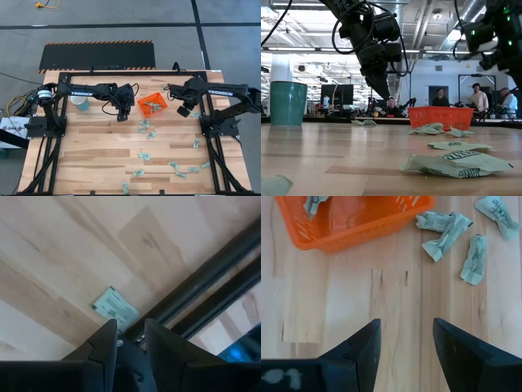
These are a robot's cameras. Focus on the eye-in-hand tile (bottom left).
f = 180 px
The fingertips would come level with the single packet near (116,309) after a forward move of 0.105m.
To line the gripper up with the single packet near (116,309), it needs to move 0.008m to the left.
